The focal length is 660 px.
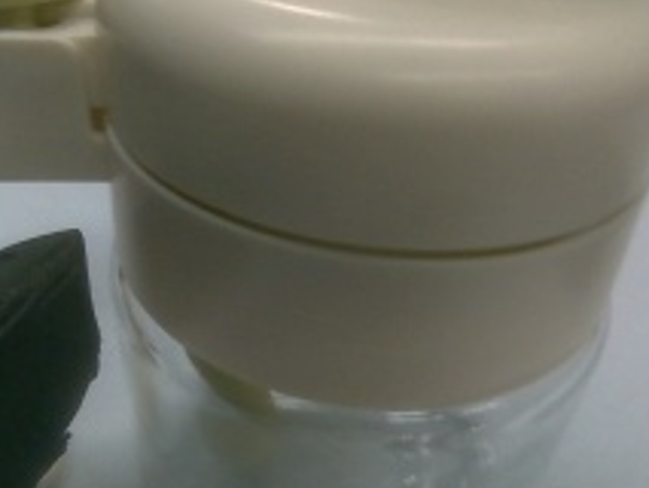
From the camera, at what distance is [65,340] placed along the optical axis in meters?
0.081

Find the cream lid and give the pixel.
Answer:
[385, 108]

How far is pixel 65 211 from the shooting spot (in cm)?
22.7

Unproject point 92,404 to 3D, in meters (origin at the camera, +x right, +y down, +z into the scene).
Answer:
(-0.058, 0.040, 0.168)

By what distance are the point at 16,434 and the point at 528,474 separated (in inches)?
4.97

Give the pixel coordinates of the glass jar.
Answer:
(376,455)

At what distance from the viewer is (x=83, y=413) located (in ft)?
0.544

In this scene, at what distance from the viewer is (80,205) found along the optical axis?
0.231 m

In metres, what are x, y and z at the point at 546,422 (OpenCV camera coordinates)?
(0.058, 0.046, 0.173)

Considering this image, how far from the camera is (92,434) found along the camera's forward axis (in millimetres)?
162

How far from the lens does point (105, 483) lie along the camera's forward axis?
0.152 metres

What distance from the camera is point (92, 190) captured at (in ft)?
0.783

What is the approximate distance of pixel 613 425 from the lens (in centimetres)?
17.4
